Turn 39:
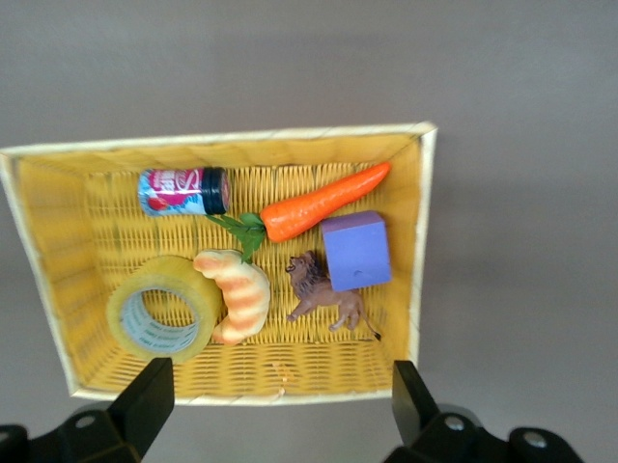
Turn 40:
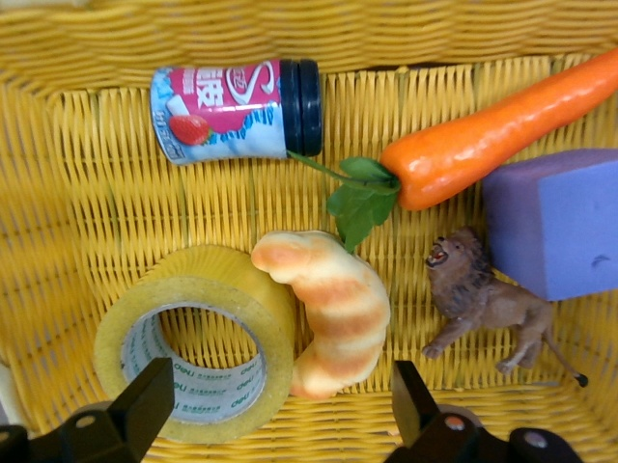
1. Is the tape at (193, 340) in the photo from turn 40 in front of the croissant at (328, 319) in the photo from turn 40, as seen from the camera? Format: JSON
{"result": false}
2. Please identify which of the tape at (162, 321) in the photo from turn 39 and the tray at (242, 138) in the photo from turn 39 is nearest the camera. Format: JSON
{"result": "tray"}
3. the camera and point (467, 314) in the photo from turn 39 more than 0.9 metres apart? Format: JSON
{"result": false}
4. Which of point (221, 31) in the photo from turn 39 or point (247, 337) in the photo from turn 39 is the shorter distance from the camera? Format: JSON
{"result": "point (221, 31) in the photo from turn 39"}
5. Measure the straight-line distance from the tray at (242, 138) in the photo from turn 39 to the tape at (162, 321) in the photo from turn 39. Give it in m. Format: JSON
{"result_m": 0.258}
